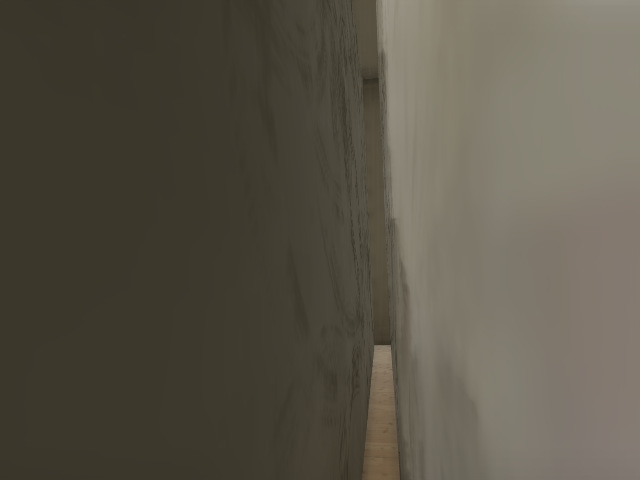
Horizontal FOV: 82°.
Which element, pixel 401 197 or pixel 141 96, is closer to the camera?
pixel 141 96

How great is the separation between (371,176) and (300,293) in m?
3.21

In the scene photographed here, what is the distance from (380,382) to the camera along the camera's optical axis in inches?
104.83

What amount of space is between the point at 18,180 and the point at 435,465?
23.3cm

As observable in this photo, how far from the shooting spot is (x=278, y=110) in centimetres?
51.9

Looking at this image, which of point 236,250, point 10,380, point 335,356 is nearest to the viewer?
point 10,380

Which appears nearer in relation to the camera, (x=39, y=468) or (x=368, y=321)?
(x=39, y=468)

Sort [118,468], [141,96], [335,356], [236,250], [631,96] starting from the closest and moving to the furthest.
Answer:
1. [631,96]
2. [118,468]
3. [141,96]
4. [236,250]
5. [335,356]

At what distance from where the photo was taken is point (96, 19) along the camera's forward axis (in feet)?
0.61

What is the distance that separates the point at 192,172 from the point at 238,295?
128 millimetres

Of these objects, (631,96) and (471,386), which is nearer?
(631,96)

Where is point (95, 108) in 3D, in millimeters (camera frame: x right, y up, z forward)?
(-112, 65, 183)

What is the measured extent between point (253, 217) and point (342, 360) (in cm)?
81.3

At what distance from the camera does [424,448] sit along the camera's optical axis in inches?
10.13

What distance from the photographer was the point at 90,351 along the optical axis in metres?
0.17

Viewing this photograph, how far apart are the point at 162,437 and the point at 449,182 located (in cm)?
22.2

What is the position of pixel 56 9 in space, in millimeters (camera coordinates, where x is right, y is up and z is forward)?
(-117, 102, 163)

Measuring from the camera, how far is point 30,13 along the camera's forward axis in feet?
0.49

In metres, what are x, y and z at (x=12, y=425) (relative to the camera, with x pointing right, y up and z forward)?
(-0.114, -0.068, 0.136)

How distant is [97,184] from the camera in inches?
7.15

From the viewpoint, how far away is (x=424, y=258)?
0.20m

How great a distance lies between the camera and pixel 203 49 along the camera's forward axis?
300 millimetres

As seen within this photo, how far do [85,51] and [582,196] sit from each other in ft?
0.71
